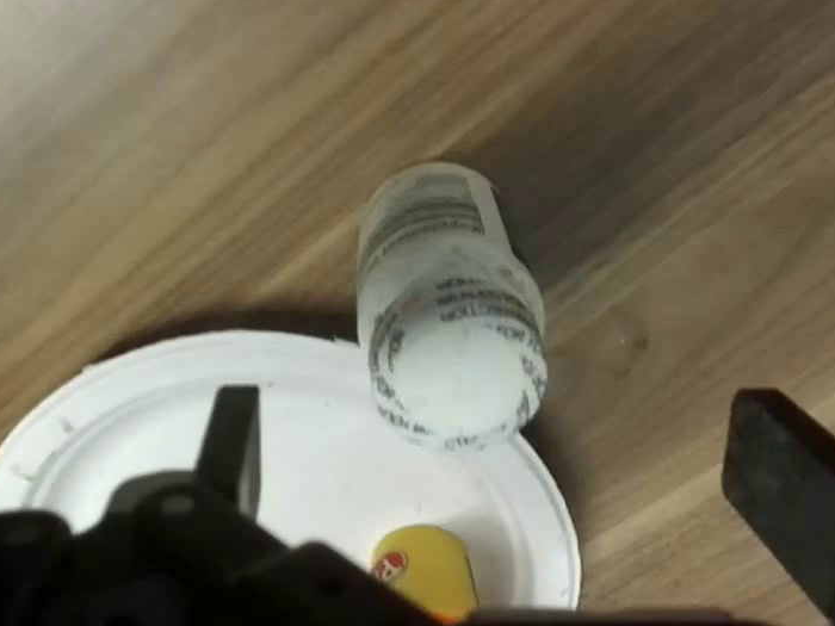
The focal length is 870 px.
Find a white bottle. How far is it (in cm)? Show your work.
Location: (453, 316)
Edges: (356, 331), (534, 281)
Span in the image = √((534 − 356)² + (331 − 281)²) = 185 px
True span ≈ 4.4 cm
Distance from the camera = focal length × true span ÷ span in the image = 870 × 4.4 ÷ 185 = 20.7 cm
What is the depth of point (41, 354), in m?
0.30
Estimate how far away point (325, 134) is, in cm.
25.6
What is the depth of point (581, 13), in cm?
23.7
